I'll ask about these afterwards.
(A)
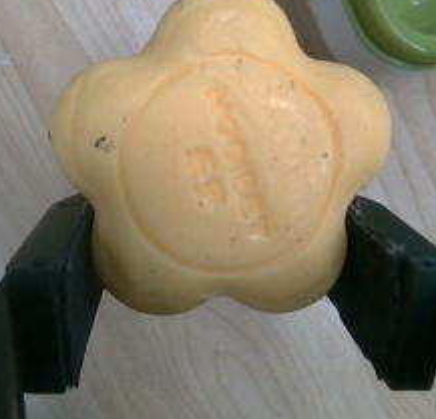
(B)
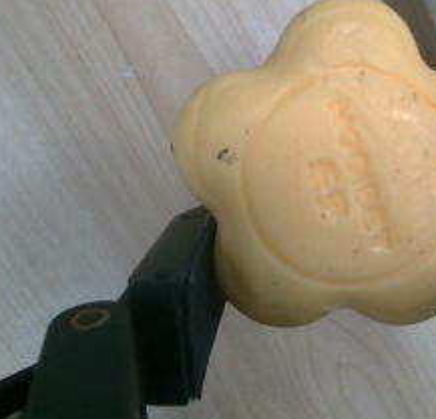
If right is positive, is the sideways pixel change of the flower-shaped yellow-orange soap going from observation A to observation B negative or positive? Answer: Positive
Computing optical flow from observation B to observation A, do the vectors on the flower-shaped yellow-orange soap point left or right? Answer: Left
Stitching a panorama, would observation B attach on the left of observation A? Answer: Yes
